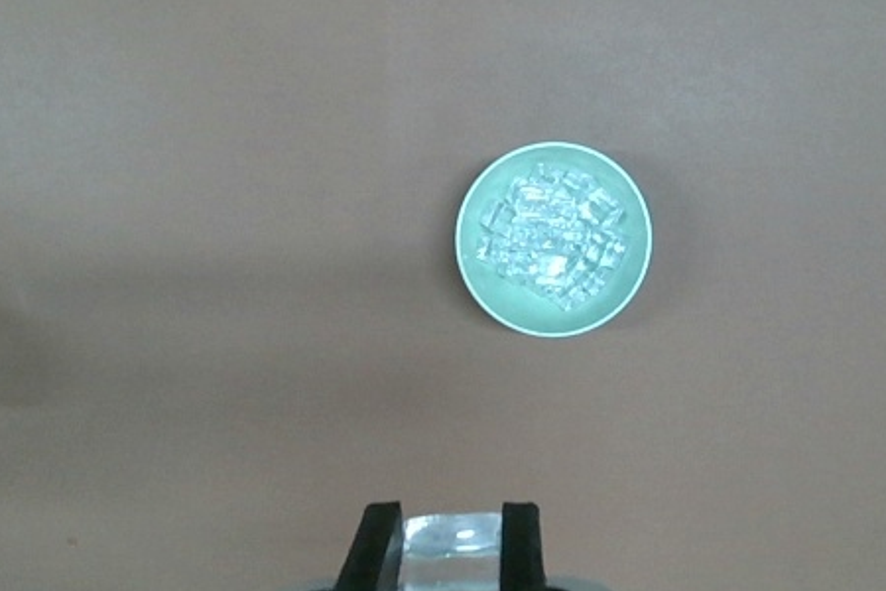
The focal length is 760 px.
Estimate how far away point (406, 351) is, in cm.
59.3
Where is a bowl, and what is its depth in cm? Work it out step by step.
Position in the image: (481, 290)
Endpoints: (455, 240), (652, 240)
Size in the image = 652 − 455 = 197 px
Physical size ≈ 13.9 cm
Depth = focal length × physical size ÷ size in the image = 760 × 13.9 ÷ 197 = 53.6 cm
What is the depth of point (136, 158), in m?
0.575
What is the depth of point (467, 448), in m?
0.603
